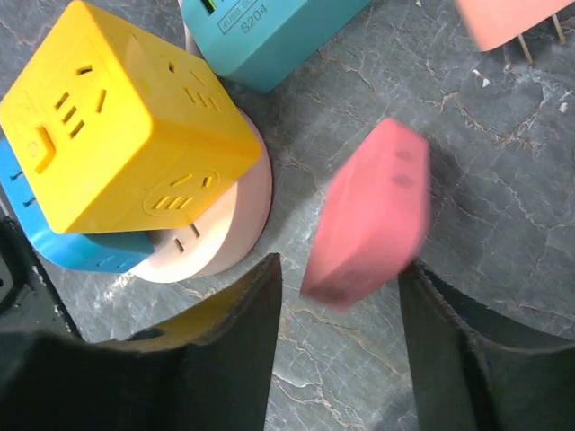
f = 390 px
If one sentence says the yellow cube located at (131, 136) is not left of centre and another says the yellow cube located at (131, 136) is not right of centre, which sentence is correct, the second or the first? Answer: the second
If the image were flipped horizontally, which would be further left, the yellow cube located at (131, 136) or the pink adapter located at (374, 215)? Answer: the pink adapter
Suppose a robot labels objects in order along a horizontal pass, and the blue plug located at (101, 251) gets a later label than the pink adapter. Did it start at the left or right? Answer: right
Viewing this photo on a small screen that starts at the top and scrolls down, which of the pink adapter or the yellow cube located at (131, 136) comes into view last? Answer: the pink adapter
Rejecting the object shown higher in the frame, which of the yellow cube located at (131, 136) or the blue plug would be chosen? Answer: the blue plug
